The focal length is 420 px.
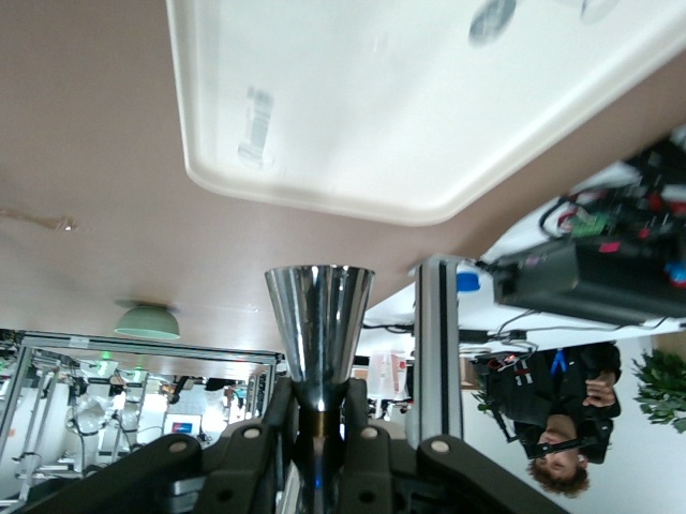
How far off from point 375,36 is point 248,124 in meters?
0.108

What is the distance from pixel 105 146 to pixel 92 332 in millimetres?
1272

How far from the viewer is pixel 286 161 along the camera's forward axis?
316mm

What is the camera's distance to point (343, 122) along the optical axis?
0.270 metres

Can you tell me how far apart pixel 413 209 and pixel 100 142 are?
25.8 centimetres

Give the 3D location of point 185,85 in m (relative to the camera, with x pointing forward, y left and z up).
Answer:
(0.232, 0.090, 0.099)

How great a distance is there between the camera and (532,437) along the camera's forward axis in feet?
5.845

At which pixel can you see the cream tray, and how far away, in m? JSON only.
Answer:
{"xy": [429, 108], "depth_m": 0.253}

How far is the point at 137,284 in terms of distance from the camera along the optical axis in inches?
28.22

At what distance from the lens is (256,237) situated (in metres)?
0.477

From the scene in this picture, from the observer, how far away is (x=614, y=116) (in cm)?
25.4

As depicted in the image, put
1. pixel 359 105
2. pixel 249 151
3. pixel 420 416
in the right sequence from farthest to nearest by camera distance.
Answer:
pixel 420 416
pixel 249 151
pixel 359 105

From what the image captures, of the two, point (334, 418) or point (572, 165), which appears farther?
point (572, 165)

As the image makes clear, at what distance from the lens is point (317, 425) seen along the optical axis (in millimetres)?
139

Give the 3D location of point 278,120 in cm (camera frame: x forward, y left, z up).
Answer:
(27.0, 4.4, 9.2)

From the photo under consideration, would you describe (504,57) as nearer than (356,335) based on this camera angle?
No

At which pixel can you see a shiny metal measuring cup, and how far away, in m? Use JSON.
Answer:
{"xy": [318, 327], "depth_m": 0.137}

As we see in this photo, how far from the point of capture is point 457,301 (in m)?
0.498

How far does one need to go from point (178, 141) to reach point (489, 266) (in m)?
0.379
